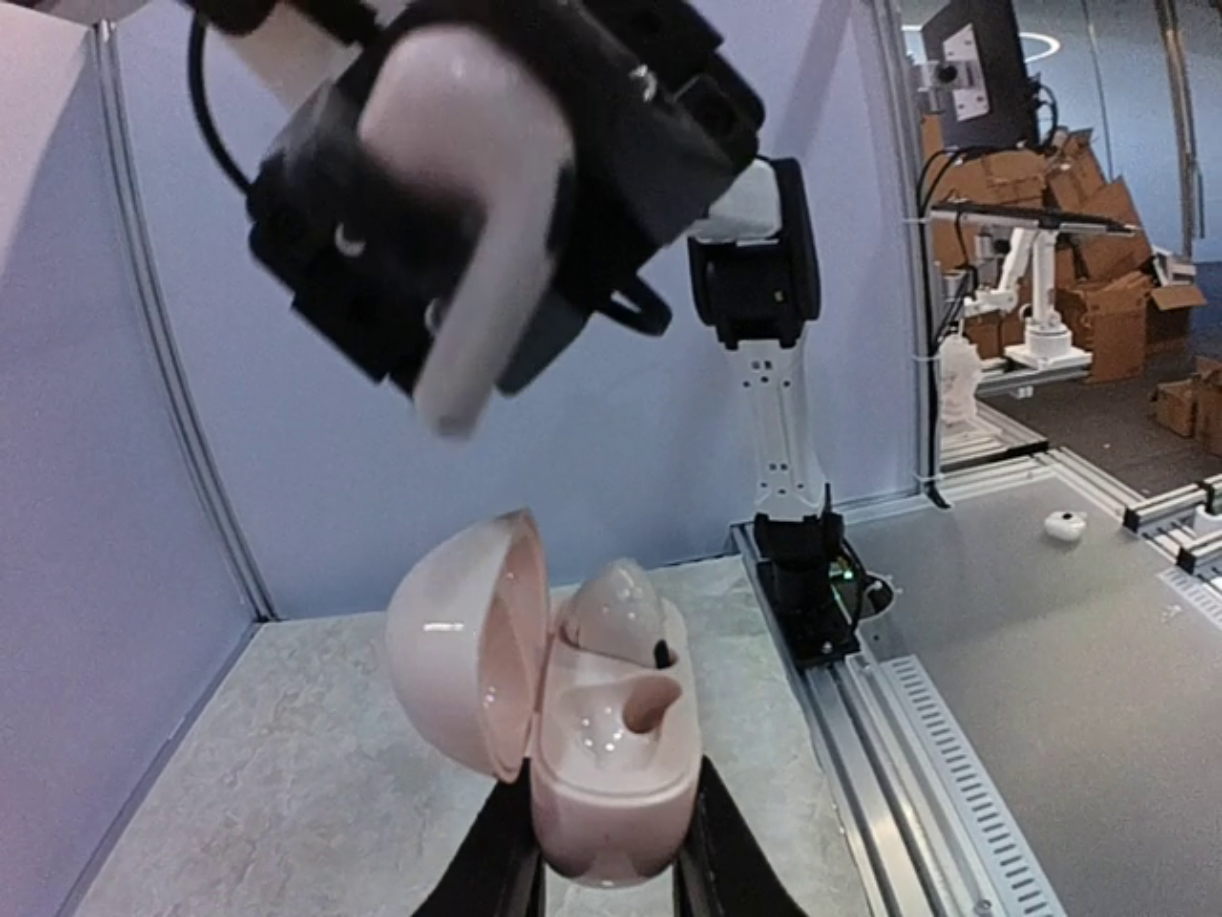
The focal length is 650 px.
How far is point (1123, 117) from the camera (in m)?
3.065
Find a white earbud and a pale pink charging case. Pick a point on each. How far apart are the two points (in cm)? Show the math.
White earbud: pixel (613, 619), depth ≈ 8.6 cm
Pale pink charging case: pixel (489, 686), depth ≈ 7.2 cm
Offset across the image ≈ 1.5 cm
Depth offset = 8.6 - 7.2 = 1.4 cm
Total distance = √(offset across the image² + depth offset²) = √(1.5² + 1.4²) = 2.1 cm
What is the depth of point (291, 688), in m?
0.701
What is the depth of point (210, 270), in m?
0.751
